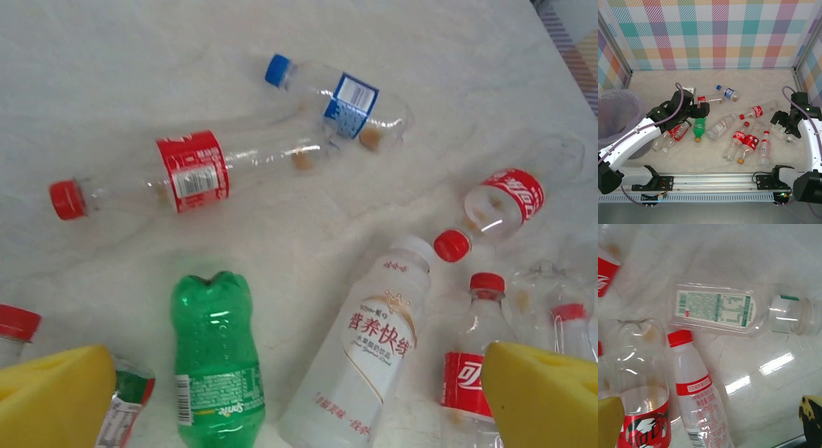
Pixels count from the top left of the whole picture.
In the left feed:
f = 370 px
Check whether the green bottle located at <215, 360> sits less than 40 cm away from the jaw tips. Yes.
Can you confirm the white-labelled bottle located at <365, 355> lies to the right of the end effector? Yes.
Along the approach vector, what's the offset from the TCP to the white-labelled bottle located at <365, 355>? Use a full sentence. Ignoring sideways offset, the white-labelled bottle located at <365, 355> is ahead of the fingertips along the gripper's axis by 5.1 in.
